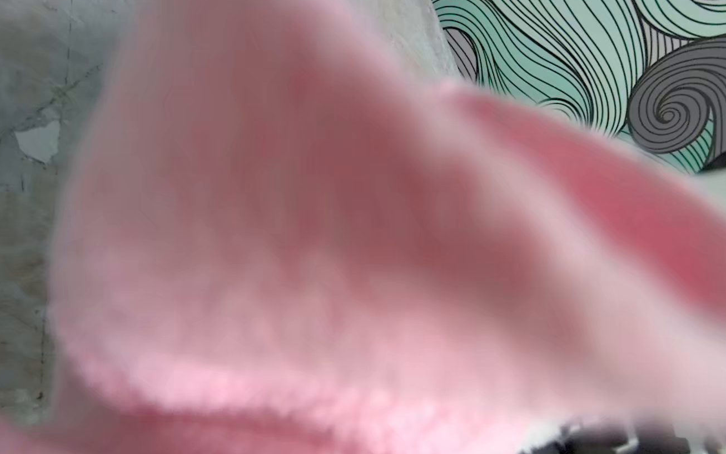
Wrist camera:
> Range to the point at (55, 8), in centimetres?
19.1 cm or so.
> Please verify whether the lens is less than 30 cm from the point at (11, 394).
Yes.
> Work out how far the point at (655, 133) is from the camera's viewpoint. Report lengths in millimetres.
Looks like 573 mm.
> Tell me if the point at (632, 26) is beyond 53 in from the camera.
No.
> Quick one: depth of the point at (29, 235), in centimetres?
15.8 cm from the camera.
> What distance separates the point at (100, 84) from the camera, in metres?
It's roughly 0.196 m from the lens.
